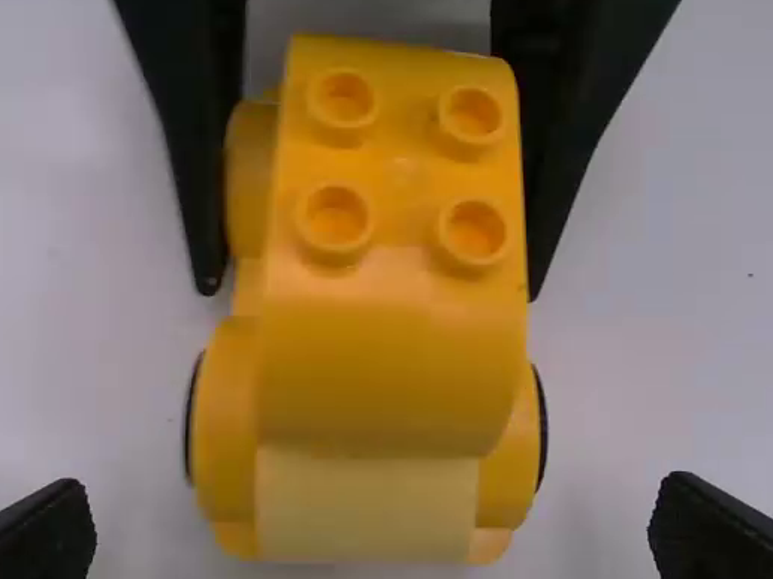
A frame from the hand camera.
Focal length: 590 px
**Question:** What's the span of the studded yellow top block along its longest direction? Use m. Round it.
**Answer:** 0.07 m

